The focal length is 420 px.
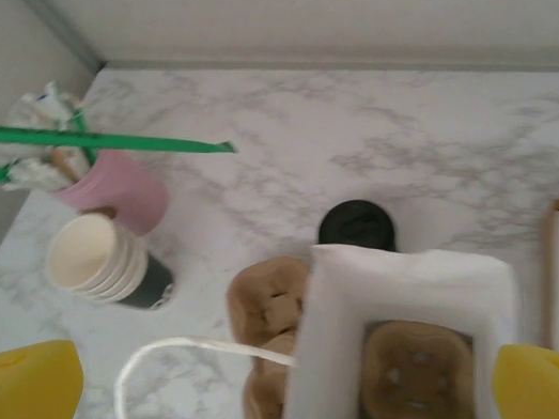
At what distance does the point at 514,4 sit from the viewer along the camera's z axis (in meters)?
0.512

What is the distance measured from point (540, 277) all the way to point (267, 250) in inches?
12.76

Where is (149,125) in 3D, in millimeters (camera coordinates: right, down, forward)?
(-235, -152, 757)

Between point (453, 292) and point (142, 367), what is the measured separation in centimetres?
43.2

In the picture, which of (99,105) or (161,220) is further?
(99,105)

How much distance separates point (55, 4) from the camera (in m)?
0.792

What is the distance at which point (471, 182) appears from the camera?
0.526m

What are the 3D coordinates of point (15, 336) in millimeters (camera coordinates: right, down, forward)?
(-401, 192, 642)

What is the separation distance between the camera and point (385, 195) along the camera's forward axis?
555 millimetres

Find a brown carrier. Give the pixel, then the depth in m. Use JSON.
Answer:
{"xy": [416, 368], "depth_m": 0.446}

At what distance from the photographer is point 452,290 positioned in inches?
10.78

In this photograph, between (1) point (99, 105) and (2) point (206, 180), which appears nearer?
(2) point (206, 180)

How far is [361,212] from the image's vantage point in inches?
18.64

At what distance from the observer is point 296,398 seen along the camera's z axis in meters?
0.241

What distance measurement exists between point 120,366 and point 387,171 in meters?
0.444

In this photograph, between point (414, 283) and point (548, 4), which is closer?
point (414, 283)

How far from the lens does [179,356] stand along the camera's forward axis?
0.546m

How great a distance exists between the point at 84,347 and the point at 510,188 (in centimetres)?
60.4
